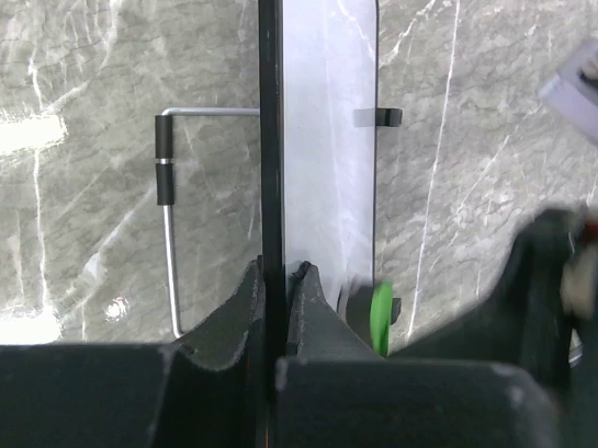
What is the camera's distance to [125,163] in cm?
26.0

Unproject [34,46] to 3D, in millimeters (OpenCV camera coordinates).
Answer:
(-144, -97, 232)

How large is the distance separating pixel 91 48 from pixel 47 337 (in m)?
0.17

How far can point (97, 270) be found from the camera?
0.26 m

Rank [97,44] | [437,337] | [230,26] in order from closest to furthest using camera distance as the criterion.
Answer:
[437,337]
[97,44]
[230,26]

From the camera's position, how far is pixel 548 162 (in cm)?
42.5

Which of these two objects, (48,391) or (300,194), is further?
(300,194)

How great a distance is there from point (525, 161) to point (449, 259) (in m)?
0.13

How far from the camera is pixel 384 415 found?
0.101 ft

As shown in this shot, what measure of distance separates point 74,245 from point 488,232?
345 mm

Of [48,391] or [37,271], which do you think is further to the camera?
[37,271]

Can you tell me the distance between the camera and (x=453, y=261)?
38.7 cm

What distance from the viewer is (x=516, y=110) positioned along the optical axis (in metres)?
0.40

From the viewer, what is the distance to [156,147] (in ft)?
0.87

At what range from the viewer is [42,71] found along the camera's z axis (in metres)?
0.23

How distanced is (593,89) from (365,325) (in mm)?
121

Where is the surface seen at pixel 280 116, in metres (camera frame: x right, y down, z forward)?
(-0.005, -0.029, 0.114)

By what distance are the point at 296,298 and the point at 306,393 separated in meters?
0.08

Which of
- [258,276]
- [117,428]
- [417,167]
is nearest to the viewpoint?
[117,428]

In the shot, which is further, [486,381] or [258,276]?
[258,276]

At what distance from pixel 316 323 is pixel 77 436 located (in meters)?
0.06

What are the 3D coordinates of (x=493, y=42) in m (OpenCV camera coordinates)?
(0.171, -0.161, 0.373)

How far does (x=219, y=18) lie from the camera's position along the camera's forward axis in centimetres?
27.1
